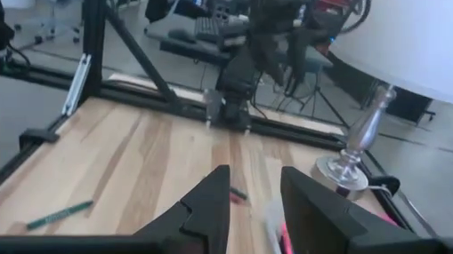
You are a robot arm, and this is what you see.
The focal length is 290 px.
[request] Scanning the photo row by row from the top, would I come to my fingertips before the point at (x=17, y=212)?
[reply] yes
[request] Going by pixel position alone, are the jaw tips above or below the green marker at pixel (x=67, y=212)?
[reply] above
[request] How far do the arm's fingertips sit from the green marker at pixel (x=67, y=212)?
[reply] 16 inches
